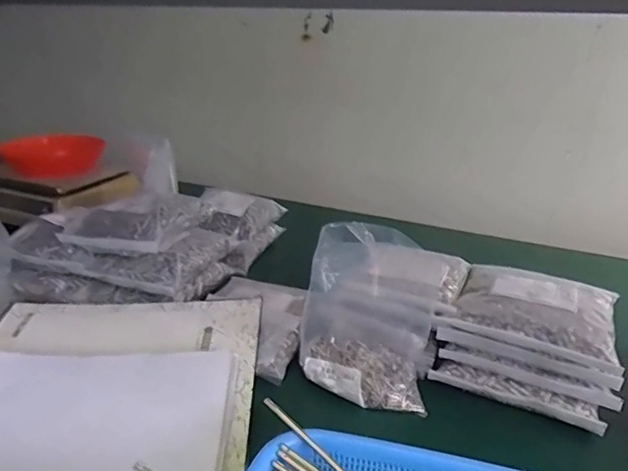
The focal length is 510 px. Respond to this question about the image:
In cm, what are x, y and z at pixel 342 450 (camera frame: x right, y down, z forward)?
(2.6, 19.5, 45.4)

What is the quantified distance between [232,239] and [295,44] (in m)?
1.089

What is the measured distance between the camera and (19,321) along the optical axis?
24.97 inches

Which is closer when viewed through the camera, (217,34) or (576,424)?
(576,424)

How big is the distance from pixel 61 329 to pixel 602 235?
77.54 inches

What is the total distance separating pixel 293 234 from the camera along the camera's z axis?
1166 millimetres

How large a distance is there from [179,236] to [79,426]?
0.337m

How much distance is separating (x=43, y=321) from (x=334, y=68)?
1.688 metres

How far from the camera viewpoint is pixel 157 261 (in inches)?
29.10

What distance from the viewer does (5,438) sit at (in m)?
0.483

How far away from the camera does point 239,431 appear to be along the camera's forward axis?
52.5 cm

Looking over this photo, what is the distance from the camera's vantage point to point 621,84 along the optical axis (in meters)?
1.807

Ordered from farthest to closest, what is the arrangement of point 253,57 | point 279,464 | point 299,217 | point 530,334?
1. point 253,57
2. point 299,217
3. point 530,334
4. point 279,464

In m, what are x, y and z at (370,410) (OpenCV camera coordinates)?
(0.068, 0.209, 0.599)

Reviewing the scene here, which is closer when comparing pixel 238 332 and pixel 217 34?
pixel 238 332

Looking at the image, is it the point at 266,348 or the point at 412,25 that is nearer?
the point at 266,348

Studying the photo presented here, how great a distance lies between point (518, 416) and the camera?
0.596m

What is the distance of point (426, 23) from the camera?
2.232 meters

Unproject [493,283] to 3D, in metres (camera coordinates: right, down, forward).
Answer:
(0.232, 0.063, 0.654)

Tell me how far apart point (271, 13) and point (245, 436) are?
4.396 ft

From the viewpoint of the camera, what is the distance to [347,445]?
0.453 m

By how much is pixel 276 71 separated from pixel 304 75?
7.12 inches

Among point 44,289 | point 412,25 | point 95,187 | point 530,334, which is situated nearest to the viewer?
point 530,334
